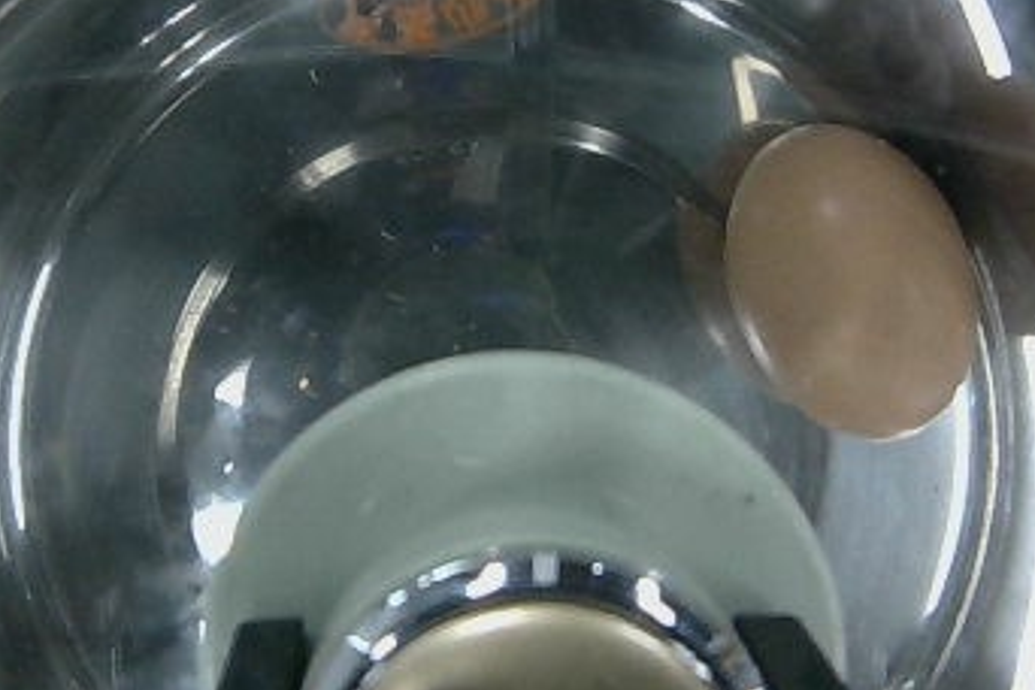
[request] Is the list [the tan egg @ <851, 292>, the lid] already sorted by image x from largest to smallest, with x growing rightward?
1. no
2. yes
[reply] 2
[request] Which way, left or right, would the lid travel in the picture if someone kicked it straight at the tan egg @ <851, 292>?
1. left
2. right
[reply] 2
